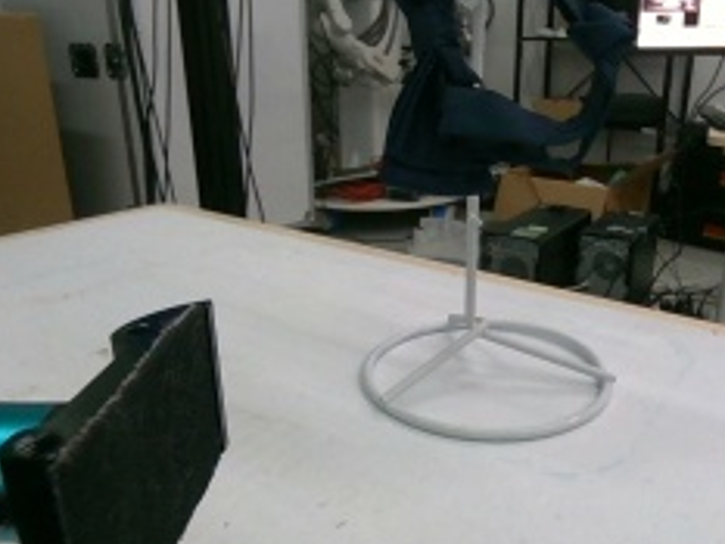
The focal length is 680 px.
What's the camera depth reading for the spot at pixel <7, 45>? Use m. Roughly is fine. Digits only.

2.0

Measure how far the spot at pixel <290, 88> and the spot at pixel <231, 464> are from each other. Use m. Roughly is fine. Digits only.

2.6

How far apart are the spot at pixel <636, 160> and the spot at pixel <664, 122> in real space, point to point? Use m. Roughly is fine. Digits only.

0.2

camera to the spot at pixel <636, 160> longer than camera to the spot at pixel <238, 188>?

Yep

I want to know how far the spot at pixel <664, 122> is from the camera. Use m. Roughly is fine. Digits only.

2.8

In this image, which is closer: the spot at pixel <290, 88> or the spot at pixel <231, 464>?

spot at pixel <231, 464>

